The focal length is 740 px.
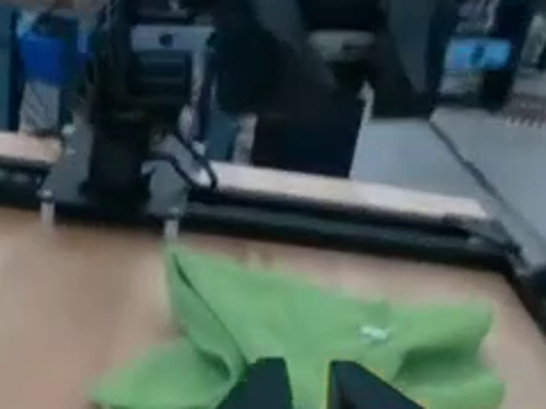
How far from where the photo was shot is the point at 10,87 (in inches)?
74.32

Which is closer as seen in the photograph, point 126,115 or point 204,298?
point 204,298

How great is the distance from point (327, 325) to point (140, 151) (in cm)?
24.6

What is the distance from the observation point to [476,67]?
357mm

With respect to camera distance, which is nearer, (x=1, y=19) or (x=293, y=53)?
(x=293, y=53)

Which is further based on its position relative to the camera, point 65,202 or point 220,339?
point 65,202

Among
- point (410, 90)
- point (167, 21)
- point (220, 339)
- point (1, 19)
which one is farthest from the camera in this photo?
point (1, 19)

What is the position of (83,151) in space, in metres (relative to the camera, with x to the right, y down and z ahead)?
(-0.184, -0.050, 0.722)

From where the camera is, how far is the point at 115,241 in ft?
2.033

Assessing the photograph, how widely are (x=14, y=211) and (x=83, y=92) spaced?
119 millimetres

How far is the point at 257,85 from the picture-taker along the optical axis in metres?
0.329

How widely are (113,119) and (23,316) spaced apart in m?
0.207

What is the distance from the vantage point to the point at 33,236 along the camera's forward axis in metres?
0.603

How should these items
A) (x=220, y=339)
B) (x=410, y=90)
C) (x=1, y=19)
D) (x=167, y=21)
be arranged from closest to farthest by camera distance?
(x=410, y=90)
(x=220, y=339)
(x=167, y=21)
(x=1, y=19)

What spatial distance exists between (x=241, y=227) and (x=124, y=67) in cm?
17.1

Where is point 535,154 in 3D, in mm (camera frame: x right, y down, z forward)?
(1461, -272, 4256)

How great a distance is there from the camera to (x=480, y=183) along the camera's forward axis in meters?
3.629

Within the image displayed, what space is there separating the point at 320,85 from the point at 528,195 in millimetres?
3488

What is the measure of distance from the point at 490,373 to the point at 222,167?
406 millimetres

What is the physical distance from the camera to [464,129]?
4.483m

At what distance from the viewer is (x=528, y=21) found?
0.356m

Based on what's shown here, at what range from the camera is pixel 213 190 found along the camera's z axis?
2.293 ft

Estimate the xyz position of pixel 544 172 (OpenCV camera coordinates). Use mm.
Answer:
(1410, -159, 3958)
